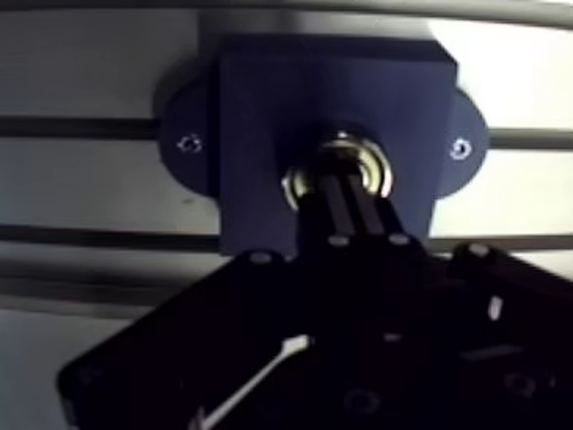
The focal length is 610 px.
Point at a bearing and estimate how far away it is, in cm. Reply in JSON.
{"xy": [360, 156], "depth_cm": 18.1}
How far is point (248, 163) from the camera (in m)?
0.19
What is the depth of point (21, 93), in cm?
21.3
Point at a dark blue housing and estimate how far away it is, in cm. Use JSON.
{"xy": [262, 107], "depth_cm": 18.6}
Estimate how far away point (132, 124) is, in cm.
22.1
